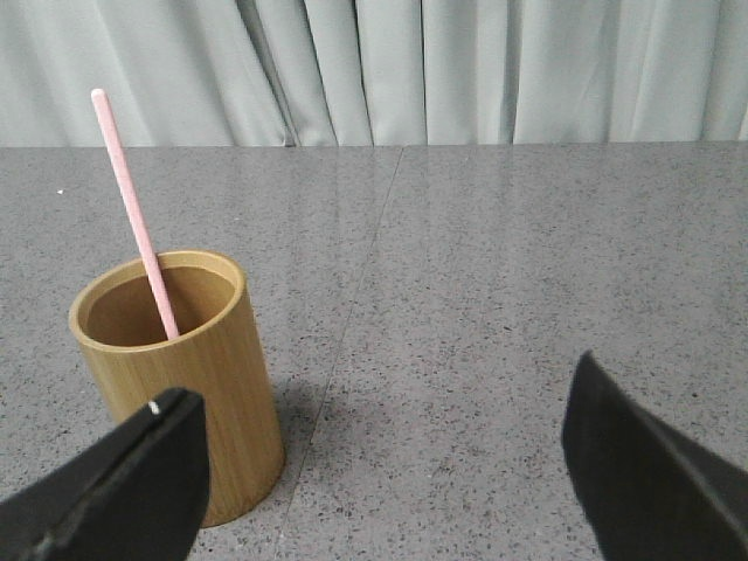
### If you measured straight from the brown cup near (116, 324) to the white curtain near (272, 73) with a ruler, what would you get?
Roughly 507 millimeters.

